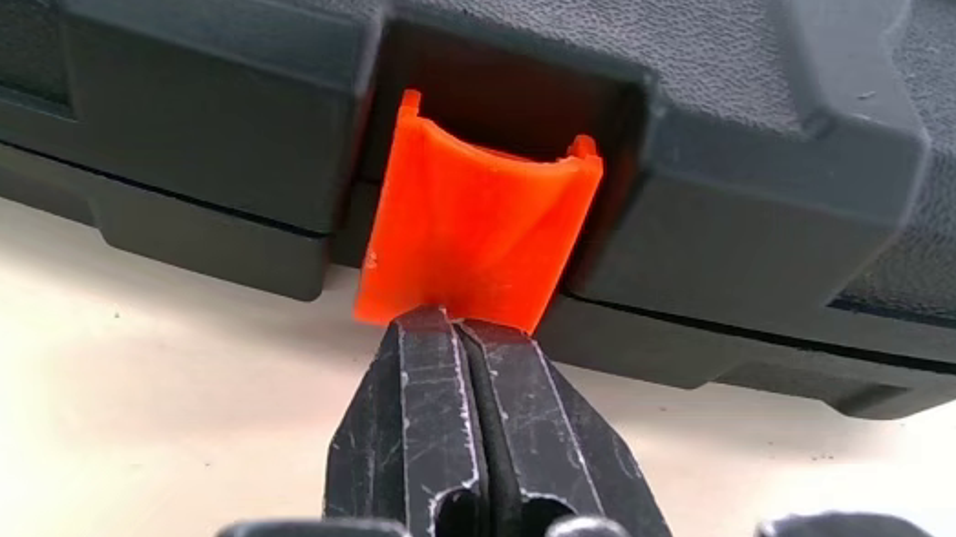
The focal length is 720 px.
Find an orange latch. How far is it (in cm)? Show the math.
Position in the image: (476, 227)
Edge pixels: (379, 204), (572, 249)
Apparent size = sqrt((572 - 379)^2 + (249 - 204)^2) = 198 px
Physical size ≈ 2.5 cm
Distance = focal length * physical size / apparent size = 720 * 2.5 / 198 = 9.1 cm
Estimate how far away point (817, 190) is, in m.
0.086
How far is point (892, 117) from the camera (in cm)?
8.8
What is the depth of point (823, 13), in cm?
9.6
